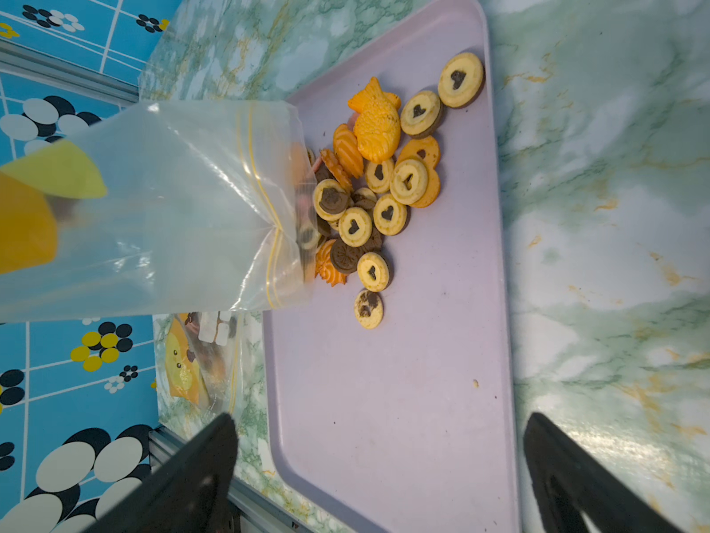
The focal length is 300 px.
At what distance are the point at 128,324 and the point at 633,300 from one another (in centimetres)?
85.3

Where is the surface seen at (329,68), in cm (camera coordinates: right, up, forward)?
(-2.3, 17.5, 28.0)

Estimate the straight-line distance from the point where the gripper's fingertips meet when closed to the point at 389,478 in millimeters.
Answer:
184

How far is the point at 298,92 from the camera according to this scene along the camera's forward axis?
29.1 centimetres

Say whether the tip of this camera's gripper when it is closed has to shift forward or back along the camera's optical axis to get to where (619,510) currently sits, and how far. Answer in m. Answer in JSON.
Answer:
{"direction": "back", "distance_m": 0.040}

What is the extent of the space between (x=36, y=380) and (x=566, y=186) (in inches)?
34.02

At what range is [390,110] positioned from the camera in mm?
210

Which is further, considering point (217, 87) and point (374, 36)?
point (217, 87)

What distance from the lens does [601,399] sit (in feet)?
0.50

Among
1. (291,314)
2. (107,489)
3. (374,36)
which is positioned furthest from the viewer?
(107,489)

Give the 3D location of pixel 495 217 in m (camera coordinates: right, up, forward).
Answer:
(0.088, 0.028, 0.181)

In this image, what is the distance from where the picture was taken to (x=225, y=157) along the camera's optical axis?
0.617ft

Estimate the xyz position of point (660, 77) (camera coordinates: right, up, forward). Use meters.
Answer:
(0.148, 0.085, 0.133)

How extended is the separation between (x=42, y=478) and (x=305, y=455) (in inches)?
24.55

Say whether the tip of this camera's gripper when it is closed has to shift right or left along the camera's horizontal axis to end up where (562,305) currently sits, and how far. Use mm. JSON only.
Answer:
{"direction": "right", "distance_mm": 111}

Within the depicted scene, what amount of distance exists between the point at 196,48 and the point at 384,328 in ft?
1.64

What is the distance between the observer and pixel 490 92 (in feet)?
0.56

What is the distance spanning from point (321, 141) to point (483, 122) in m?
0.15

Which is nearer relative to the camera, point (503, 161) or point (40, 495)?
point (503, 161)

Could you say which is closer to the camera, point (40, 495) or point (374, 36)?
point (374, 36)

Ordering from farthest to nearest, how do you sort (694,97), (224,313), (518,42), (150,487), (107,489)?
(107,489) → (224,313) → (518,42) → (694,97) → (150,487)

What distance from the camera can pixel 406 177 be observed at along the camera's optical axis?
21.2 centimetres

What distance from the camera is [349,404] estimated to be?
0.880 ft

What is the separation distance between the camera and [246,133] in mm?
189

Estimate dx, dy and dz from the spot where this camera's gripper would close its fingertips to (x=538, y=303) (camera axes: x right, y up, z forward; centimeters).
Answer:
(10.2, 2.9, 7.4)

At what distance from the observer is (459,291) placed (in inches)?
7.84

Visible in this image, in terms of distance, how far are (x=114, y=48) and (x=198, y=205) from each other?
0.66m
